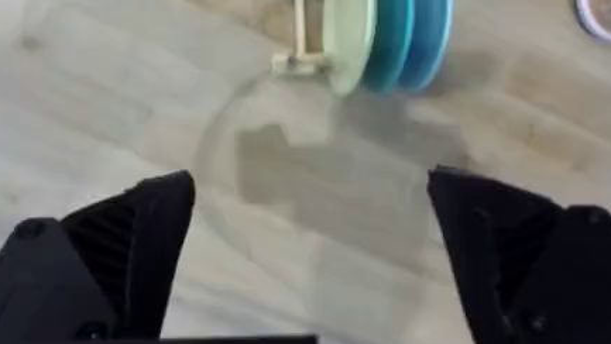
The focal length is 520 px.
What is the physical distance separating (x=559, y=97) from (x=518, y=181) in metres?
0.082

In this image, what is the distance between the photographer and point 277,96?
433 millimetres

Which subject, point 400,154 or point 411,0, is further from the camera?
point 400,154

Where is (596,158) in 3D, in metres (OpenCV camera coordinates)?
(0.264, -0.012, 0.467)

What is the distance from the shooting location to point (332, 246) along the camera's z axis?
0.461 m

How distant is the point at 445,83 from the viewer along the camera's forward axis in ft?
1.453

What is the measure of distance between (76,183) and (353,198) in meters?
0.234

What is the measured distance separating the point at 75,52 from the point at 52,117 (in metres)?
0.057

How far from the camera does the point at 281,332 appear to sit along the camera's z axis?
1.550ft

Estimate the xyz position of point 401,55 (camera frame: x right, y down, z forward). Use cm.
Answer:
(6.0, -7.3, 32.0)

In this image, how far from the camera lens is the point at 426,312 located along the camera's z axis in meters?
0.480

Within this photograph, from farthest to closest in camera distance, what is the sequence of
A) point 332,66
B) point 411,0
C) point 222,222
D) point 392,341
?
1. point 392,341
2. point 222,222
3. point 332,66
4. point 411,0

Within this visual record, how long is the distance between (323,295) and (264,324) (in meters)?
0.059

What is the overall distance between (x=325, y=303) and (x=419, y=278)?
0.089 m

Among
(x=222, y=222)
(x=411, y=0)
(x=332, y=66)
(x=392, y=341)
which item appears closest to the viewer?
(x=411, y=0)

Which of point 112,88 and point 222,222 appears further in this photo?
point 222,222

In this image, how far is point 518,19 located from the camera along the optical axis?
0.438m

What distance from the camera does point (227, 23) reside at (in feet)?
1.373

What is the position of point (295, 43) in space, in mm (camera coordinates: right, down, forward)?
(-8, -106, 419)

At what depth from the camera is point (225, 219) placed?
44.9cm

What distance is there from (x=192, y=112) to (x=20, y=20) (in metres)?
0.152

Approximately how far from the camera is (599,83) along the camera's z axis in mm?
454

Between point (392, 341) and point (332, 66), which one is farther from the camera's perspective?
point (392, 341)
